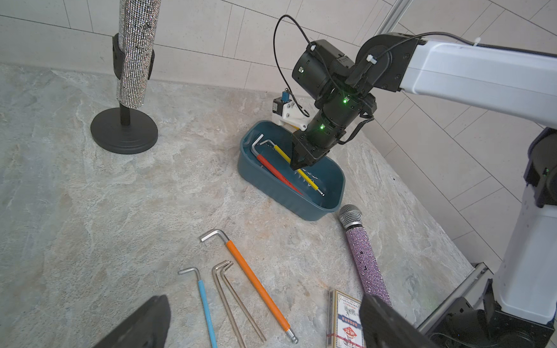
- From where this photo was taken, how far away is point (443, 149)? Give it in cm.
= 67.2
- What's the z-distance of point (153, 327) from the camera? Give it in cm.
= 7.5
- In terms of depth, which comes first from the camera: point (317, 234) or point (129, 257)?
= point (129, 257)
- What's the distance to point (192, 126) from the camera position? Give it in cm.
= 47.2
- Need the closer of point (100, 237) and point (124, 10) to the camera.
= point (124, 10)
- Next, the distance between point (124, 10) and point (129, 257). Give it in cm.
= 28.3
